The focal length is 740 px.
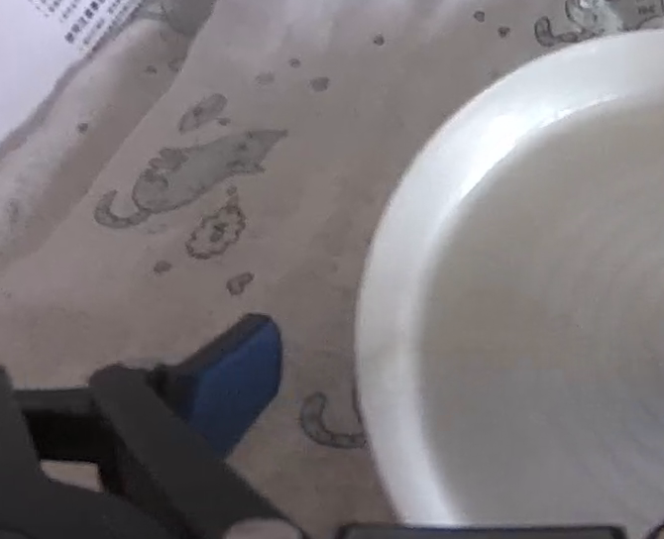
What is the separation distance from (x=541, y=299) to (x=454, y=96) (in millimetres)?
76

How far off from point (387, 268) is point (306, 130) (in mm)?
66

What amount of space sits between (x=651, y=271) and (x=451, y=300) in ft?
0.17

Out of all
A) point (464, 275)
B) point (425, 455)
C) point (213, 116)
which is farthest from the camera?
point (213, 116)

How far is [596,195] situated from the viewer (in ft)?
0.61

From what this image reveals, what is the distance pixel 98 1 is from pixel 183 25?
38mm

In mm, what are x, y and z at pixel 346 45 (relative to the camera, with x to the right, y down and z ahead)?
(4, -74, 236)

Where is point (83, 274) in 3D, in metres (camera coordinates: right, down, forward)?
(-0.073, 0.004, 0.207)

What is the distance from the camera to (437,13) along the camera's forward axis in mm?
235

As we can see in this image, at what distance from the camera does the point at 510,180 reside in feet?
0.62

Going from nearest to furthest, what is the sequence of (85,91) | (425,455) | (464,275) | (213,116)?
(425,455) → (464,275) → (213,116) → (85,91)

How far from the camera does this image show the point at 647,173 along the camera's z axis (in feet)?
0.61

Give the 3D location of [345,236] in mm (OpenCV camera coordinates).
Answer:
(4, -9, 201)

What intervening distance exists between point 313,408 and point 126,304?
0.200 ft

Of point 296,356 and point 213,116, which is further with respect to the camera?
point 213,116

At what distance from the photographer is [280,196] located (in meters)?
0.21

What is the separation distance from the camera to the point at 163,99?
0.790ft

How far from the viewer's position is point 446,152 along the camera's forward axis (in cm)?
18.5

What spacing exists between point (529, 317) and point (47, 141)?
0.562ft

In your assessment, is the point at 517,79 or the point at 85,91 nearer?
the point at 517,79

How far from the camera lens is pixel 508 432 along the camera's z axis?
16.2 cm

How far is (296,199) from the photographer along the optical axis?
0.21 m
